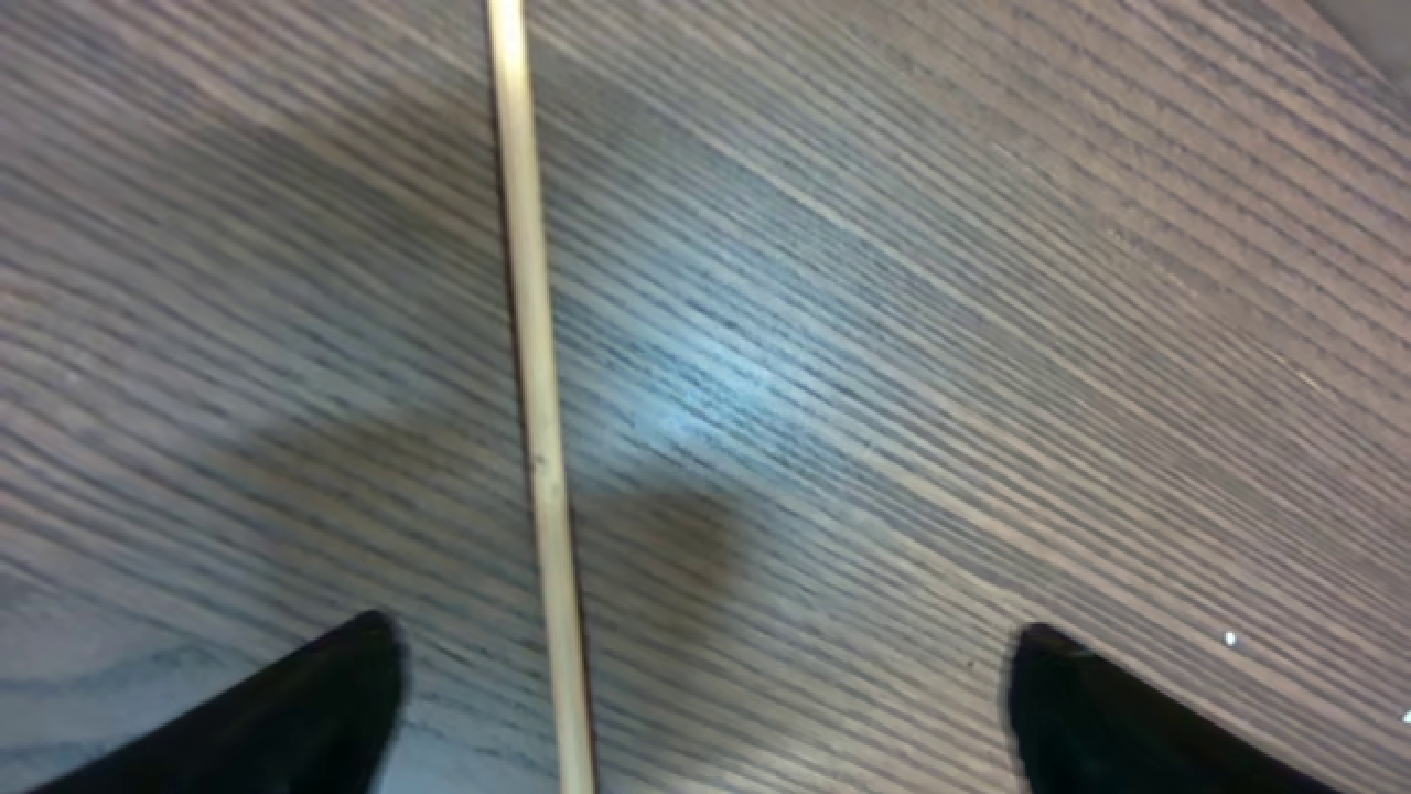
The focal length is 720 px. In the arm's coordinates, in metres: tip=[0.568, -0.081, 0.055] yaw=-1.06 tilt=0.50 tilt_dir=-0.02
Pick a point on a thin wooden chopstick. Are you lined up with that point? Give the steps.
Thin wooden chopstick: at (525, 199)
Going straight down, the gripper lands at: (629, 550)
Gap right in the image ≈ -0.022 m
Gap up in the image ≈ 0.072 m
Image right, in the arm's axes = (cos(yaw), sin(yaw)) = (cos(-1.06), sin(-1.06)) = (0.489, -0.872)
Image up, in the arm's axes = (-sin(yaw), cos(yaw)) = (0.872, 0.489)
Move = gap right · image right + gap up · image up = -0.022 · (0.489, -0.872) + 0.072 · (0.872, 0.489) = (0.052, 0.054) m
Goal = tip + move = (0.568, -0.081) + (0.052, 0.054) = (0.620, -0.027) m
Length of the move = √(0.052² + 0.054²) = 0.075 m
Lined up (within 0.02 m)? 0.075 ≥ 0.02, so no
